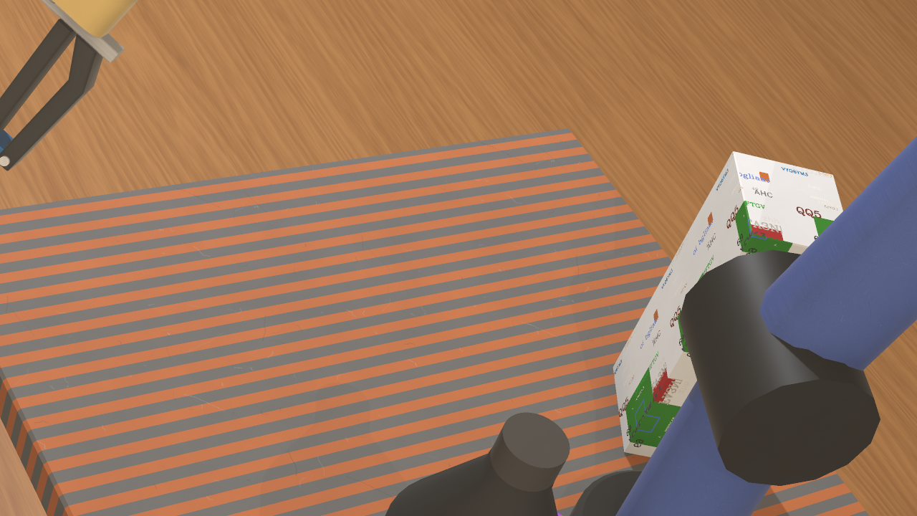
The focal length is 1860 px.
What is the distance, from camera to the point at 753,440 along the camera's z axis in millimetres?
1006

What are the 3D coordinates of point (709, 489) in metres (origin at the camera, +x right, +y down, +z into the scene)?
(0.144, 0.132, 1.064)

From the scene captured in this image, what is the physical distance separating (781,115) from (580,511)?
1898 millimetres

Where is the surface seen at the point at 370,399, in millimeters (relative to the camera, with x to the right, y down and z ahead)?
(-57, 91, 1201)

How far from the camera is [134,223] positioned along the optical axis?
1.247 meters

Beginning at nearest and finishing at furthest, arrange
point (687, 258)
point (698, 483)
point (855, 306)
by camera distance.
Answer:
point (855, 306) → point (698, 483) → point (687, 258)

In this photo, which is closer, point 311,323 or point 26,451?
point 26,451

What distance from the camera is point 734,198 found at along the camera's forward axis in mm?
1144

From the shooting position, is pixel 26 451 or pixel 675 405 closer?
pixel 26 451

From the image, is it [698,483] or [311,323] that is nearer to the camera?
[698,483]

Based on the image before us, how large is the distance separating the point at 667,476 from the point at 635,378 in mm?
172

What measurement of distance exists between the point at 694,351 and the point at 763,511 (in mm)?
240

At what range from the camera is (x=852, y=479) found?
2.395 metres

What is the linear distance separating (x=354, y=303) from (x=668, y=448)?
0.276 meters

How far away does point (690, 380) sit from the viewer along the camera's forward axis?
1193 mm

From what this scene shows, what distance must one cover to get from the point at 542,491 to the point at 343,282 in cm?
50.9

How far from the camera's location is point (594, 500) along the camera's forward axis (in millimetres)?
1151

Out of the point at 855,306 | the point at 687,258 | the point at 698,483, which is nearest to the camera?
the point at 855,306

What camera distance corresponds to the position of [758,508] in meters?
1.243

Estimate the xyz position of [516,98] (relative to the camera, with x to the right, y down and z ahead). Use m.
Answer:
(0.087, -0.236, 2.755)

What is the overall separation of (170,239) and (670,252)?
144.9 centimetres

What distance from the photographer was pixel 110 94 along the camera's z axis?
8.098ft

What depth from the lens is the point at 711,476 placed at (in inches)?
41.64
